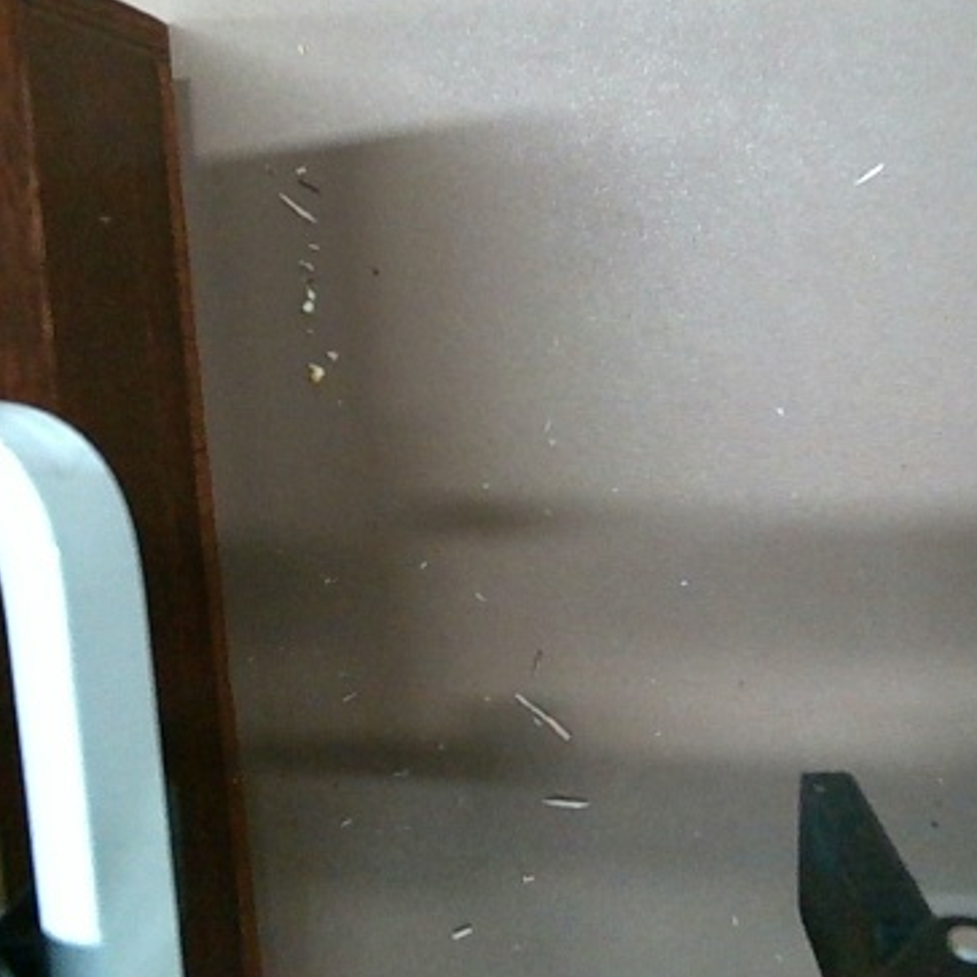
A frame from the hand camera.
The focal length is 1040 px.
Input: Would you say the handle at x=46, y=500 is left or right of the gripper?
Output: left
